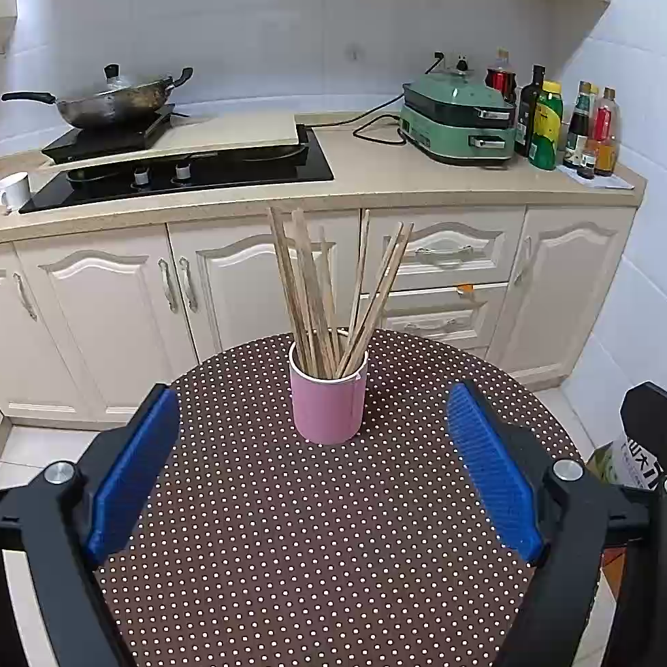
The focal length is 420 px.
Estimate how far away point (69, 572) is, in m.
0.052
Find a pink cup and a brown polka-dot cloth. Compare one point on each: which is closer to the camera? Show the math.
Pink cup: pixel (328, 408), depth ≈ 41.2 cm
Brown polka-dot cloth: pixel (290, 582), depth ≈ 31.2 cm
Compare the depths: 31.2 < 41.2
Answer: brown polka-dot cloth
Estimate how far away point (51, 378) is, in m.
1.045
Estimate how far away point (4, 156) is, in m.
1.183
